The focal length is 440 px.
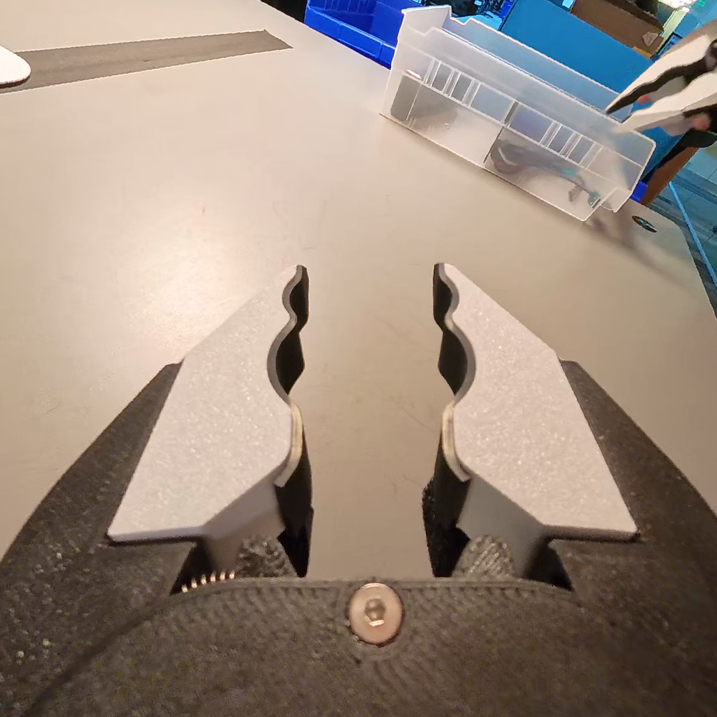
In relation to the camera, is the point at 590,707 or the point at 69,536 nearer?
the point at 590,707

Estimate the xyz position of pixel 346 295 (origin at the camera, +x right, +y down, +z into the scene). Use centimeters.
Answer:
(-0.5, -4.2, 26.6)

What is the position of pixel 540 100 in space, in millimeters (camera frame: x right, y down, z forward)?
(182, -259, 403)

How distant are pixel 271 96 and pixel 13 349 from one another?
0.35 metres

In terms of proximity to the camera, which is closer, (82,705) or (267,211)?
(82,705)

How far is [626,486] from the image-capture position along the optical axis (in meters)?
0.07

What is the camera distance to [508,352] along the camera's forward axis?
94 millimetres

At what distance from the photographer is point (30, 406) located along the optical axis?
170 mm

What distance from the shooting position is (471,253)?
0.35 metres

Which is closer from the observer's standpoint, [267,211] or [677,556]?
[677,556]

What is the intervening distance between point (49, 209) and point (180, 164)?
0.303 feet

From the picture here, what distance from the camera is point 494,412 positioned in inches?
3.21

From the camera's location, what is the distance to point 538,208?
455 millimetres

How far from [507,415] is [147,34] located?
52.0 cm

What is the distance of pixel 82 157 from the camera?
26.5 centimetres

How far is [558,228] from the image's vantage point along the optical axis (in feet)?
1.44

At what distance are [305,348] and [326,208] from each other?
0.460ft

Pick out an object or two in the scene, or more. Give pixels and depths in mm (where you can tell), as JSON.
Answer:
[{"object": "grey strip", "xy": [143, 54], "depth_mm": 377}, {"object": "clear plastic bin", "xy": [463, 60]}]
